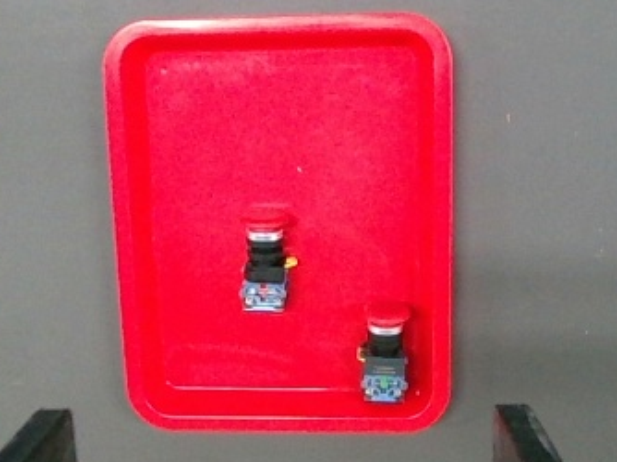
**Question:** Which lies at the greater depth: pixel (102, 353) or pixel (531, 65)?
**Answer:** pixel (102, 353)

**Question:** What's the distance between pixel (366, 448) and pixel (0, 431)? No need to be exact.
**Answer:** 326 mm

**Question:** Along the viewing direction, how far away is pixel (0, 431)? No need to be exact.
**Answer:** 658 mm

